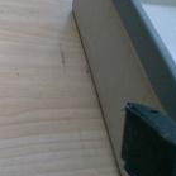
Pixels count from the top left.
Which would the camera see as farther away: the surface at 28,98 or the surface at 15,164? the surface at 28,98
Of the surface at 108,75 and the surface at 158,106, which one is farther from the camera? the surface at 108,75
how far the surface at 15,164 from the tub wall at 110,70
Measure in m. 0.095 metres
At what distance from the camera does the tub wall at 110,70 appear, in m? 0.208 metres
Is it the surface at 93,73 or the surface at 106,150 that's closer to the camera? the surface at 106,150
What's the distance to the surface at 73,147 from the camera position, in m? 0.195 metres
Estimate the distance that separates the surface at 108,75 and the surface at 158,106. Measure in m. 0.080 metres
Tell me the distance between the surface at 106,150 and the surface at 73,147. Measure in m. 0.024 metres
